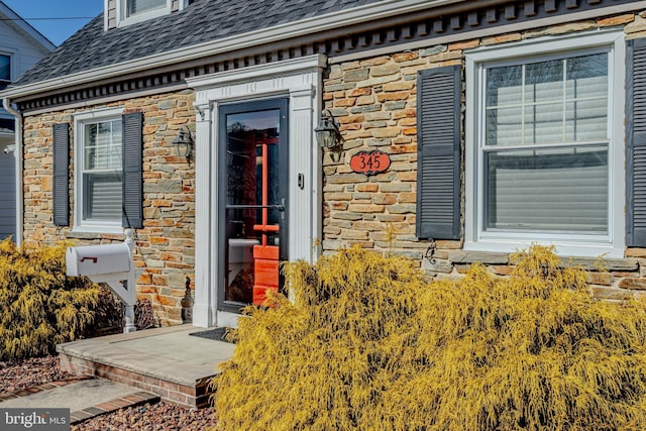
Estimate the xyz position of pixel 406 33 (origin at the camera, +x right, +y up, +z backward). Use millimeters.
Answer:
(692, 1509, -5000)

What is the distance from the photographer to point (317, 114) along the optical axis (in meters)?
5.50

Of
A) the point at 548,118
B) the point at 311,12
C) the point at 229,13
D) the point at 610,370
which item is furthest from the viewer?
the point at 229,13

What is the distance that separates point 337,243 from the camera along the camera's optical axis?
542cm

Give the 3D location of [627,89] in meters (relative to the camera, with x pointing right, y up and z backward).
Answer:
(2.04, 0.85, -4.04)

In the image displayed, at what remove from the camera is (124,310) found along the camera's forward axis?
6.61 metres

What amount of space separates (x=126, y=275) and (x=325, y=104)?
2728mm

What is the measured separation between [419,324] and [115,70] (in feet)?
16.4

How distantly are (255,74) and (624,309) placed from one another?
3878 mm

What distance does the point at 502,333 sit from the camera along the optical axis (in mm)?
3363

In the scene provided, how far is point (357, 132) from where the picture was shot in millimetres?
5293

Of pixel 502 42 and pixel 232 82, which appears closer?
pixel 502 42

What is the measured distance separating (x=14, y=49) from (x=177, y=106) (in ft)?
33.1

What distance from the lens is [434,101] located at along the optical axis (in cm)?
481

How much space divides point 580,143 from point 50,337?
5085 millimetres

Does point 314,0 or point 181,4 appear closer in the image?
point 314,0

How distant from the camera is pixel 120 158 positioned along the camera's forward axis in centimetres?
739

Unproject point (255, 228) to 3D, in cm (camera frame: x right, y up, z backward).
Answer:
(-68, -13, -607)

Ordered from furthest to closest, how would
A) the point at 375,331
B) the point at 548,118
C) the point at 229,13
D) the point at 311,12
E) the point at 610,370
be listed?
the point at 229,13, the point at 311,12, the point at 548,118, the point at 375,331, the point at 610,370

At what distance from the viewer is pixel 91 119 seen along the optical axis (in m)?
7.62

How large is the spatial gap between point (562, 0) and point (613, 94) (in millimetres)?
774

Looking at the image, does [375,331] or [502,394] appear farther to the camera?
[375,331]

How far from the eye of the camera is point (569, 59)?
4.36m
